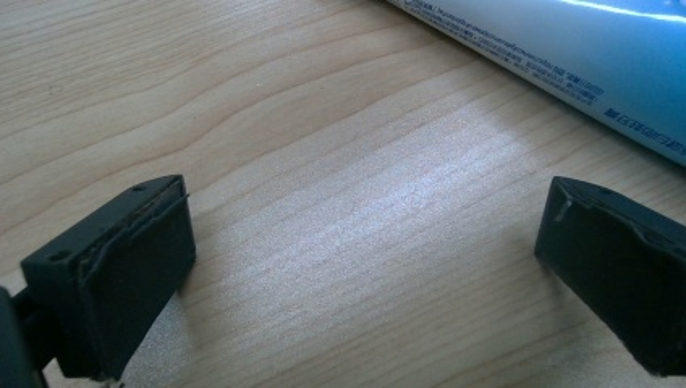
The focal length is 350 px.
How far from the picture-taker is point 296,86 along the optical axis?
4.71 inches

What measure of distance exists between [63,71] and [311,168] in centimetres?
9.4

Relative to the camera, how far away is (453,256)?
100 mm

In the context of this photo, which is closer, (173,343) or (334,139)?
(173,343)

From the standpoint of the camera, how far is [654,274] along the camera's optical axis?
1.98 inches

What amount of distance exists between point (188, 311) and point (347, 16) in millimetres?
114

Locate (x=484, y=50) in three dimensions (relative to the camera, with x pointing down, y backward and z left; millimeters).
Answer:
(-48, -117, -47)

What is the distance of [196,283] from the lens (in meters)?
0.10

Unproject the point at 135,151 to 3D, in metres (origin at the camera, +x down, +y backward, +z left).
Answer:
(-0.014, -0.110, 0.065)

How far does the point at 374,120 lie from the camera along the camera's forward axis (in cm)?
11.6

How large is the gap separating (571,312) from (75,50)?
18.1 centimetres

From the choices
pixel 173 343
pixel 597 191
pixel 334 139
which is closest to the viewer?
pixel 597 191

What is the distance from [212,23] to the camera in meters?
0.13

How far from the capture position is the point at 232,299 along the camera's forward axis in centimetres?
9.4

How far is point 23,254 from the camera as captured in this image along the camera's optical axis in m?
0.10

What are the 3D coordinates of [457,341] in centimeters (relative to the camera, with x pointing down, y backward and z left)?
(3.9, -9.1, -3.0)

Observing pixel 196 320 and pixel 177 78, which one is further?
pixel 177 78

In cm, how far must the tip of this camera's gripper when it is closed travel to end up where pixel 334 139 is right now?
2.3

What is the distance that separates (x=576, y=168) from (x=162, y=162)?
130 millimetres

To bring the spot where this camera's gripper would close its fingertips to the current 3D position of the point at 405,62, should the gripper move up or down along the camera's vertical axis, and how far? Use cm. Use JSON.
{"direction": "up", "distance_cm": 4.9}

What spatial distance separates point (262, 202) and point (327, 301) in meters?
0.03

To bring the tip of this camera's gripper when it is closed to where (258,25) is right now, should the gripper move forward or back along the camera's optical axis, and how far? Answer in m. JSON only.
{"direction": "forward", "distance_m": 0.018}

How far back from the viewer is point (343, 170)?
0.11 meters

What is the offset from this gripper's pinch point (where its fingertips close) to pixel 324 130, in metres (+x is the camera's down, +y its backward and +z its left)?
(-0.023, -0.002, 0.016)

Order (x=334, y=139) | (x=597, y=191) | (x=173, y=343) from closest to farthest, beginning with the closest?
(x=597, y=191) < (x=173, y=343) < (x=334, y=139)

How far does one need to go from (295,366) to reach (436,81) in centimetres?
10.0
